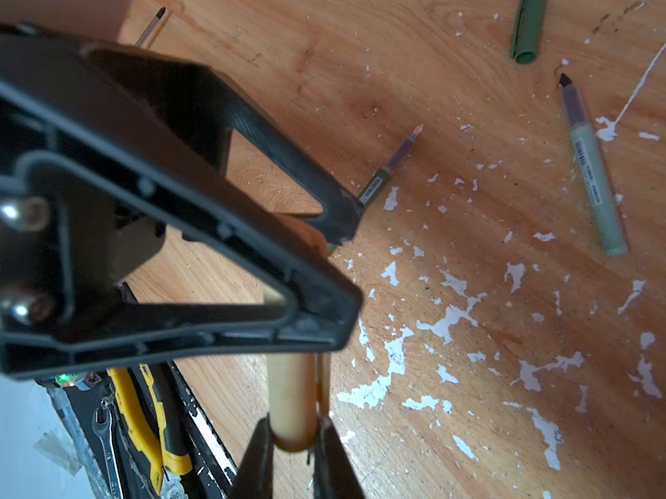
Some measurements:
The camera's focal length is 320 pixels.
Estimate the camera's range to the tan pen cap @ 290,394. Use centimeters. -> 8.4cm
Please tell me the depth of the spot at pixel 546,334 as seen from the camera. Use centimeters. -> 21.7cm
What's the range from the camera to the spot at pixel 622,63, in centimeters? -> 24.4cm
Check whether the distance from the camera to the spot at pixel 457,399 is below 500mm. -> Yes
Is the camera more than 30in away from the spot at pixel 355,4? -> No
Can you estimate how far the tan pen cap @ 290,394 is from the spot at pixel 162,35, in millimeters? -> 478mm
